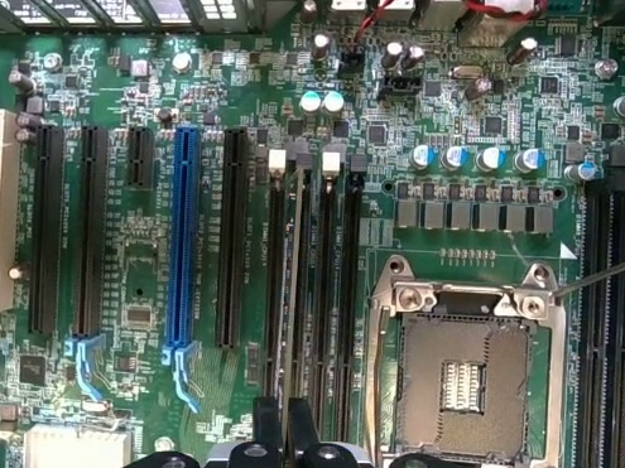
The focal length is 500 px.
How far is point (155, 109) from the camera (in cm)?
21.6
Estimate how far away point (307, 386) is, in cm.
20.5
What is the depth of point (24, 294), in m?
0.220
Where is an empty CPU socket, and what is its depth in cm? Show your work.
Location: (464, 372)
Edges: (402, 384), (526, 390)
Size in the image = √((526 - 402)² + (390 - 384)²) = 124 px
Physical size ≈ 4.8 cm
Distance = focal length × physical size / size in the image = 500 × 4.8 / 124 = 19.4 cm
